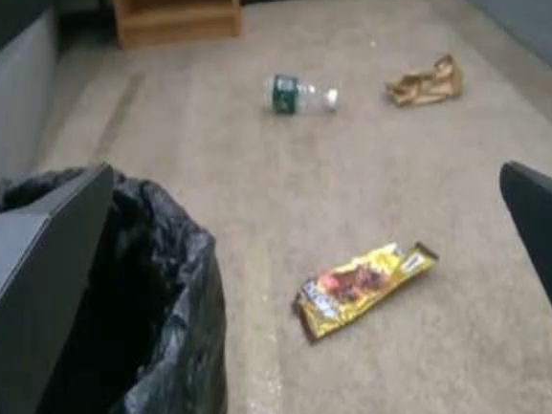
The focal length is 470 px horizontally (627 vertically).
From the camera's viewpoint, the closer of the point at x=525, y=276 and the point at x=281, y=182 is the point at x=525, y=276.
From the viewpoint of this photo, the point at x=417, y=395 is 21.7 in away.
The Euclidean distance from the point at x=383, y=7 to the point at x=292, y=207 measures 40.9 in.
